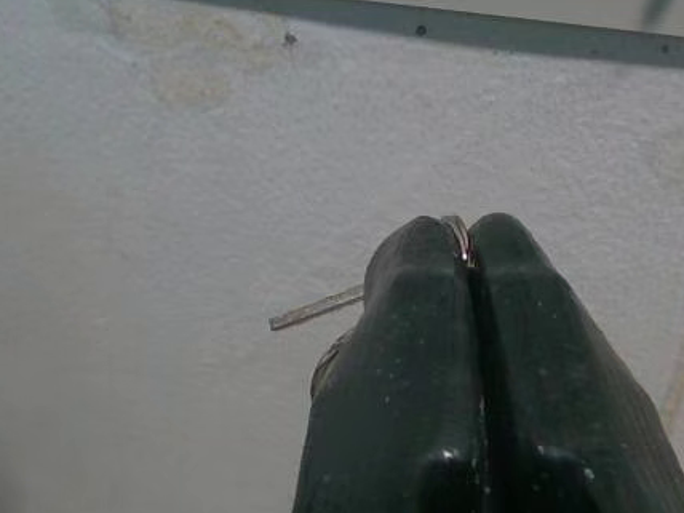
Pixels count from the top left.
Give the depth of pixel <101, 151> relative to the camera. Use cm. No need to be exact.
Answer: It's 31cm away.
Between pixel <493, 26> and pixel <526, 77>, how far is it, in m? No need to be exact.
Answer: That's roughly 0.02m.
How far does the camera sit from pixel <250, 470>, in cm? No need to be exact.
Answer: 41cm or so.
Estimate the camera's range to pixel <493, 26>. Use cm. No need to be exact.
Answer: Roughly 21cm.
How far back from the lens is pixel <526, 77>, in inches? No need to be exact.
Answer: Maybe 9in.
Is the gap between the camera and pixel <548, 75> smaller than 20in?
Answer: yes
